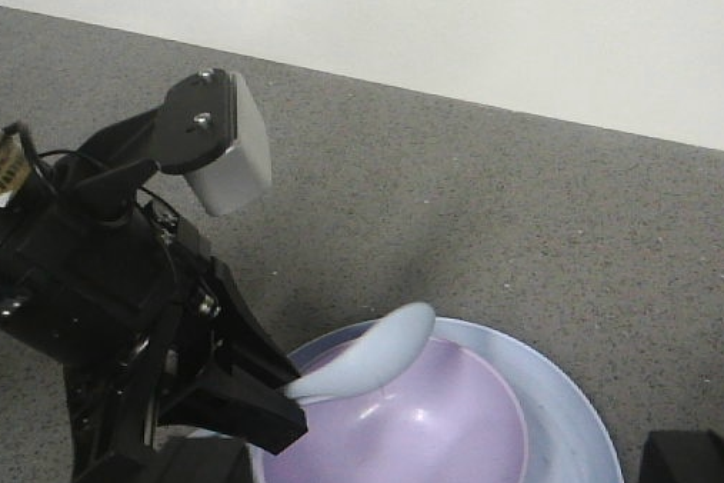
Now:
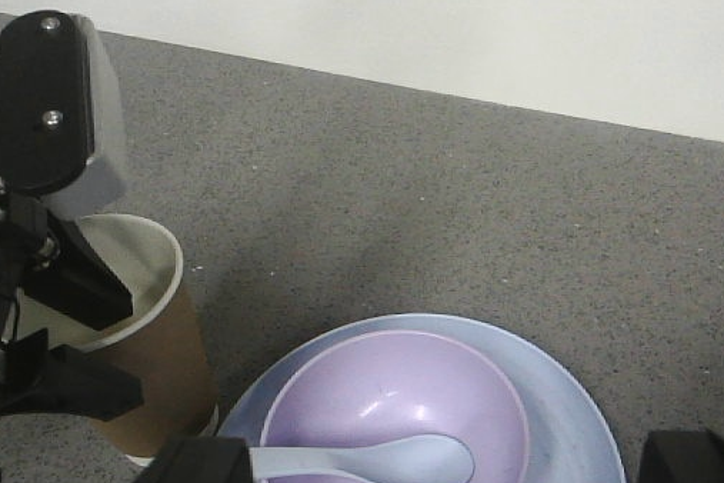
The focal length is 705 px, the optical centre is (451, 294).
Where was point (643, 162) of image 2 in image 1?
[647, 169]
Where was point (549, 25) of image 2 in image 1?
[555, 31]
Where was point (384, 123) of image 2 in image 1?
[389, 125]
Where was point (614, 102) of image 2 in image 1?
[619, 109]
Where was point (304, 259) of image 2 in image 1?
[307, 259]
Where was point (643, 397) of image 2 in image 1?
[643, 405]
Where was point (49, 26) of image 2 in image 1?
moved
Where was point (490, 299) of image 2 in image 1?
[492, 303]
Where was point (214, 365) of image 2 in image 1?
hidden
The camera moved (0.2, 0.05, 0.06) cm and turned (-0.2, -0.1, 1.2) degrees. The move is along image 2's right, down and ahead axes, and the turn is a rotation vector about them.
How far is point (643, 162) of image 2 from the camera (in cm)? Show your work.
Match in image 1: (647, 169)
Lens distortion: small
Corrected for the turn = (647, 169) rotated by (0.2, 0.1, -1.2) degrees = (646, 162)
Disparity in x = 646 − 643 = 3 px, too small to triangulate
Depth by eye ≈ 58.8 cm
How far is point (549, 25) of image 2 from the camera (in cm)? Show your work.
Match in image 1: (555, 31)
Lens distortion: small
Corrected for the turn = (555, 31) rotated by (0.2, 0.1, -1.2) degrees = (551, 26)
Disparity in x = 551 − 549 = 2 px, too small to triangulate
Depth by eye ≈ 58.0 cm
